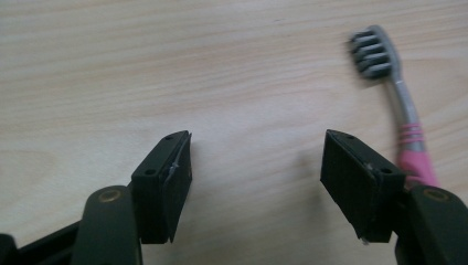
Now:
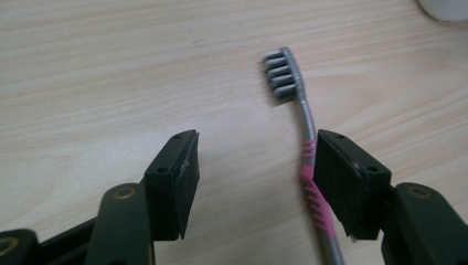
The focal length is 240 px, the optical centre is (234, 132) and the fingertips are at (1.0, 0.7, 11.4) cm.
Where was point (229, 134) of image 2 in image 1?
[315, 115]
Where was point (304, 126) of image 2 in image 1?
[400, 109]
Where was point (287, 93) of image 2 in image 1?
[381, 72]
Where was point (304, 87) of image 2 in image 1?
[399, 67]
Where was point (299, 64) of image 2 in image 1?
[392, 44]
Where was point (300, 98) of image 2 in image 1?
[395, 79]
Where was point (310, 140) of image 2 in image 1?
[410, 124]
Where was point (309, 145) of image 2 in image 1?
[409, 129]
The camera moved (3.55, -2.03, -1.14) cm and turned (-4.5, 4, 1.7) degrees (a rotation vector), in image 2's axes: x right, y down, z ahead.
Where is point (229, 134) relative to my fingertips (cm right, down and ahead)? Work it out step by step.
In image 1: (315, 115)
Lens distortion: small
Without the rotation = (315, 115) rotated by (4.5, -4, -1.7) degrees = (297, 94)
Disparity in x = 297 - 229 = 68 px
Pixels from centre = 297 - 234 = 63 px
Depth = (focal length * move right - pixels from centre * move ahead) / disparity = (240 * 3.55 - 63 * (-1.14)) / 68 = (852 - (-71.82)) / 68 = 923.82 / 68 = 13.6 cm
Right of the camera = (x - centre x) * depth / focal length = (229 - 234) * 13.6 / 240 = -0.3 cm
Down from the camera = (y - centre y) * depth / focal length = (134 - 132) * 13.6 / 240 = 0.1 cm
Offset = (right, down, depth) - fingertips = (-0.3, 0.1, 13.6) - (1.0, 0.7, 11.4) = (-1.3, -0.6, 2.2) cm
Would the fingertips close on that exact spot? no
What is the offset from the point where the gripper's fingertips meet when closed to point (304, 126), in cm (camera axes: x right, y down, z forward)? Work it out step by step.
In image 1: (400, 109)
Lens distortion: small
Without the rotation = (400, 109) rotated by (4.5, -4, -1.7) degrees = (377, 87)
Disparity in x = 377 - 304 = 73 px
Pixels from centre = 377 - 234 = 143 px
Depth = (focal length * move right - pixels from centre * move ahead) / disparity = (240 * 3.55 - 143 * (-1.14)) / 73 = (852 - (-163.02)) / 73 = 1015.02 / 73 = 13.9 cm
Right of the camera = (x - centre x) * depth / focal length = (304 - 234) * 13.9 / 240 = 4.1 cm
Down from the camera = (y - centre y) * depth / focal length = (126 - 132) * 13.9 / 240 = -0.3 cm
Offset = (right, down, depth) - fingertips = (4.1, -0.3, 13.9) - (1.0, 0.7, 11.4) = (3.1, -1.0, 2.5) cm
Would the fingertips close on that exact spot? no
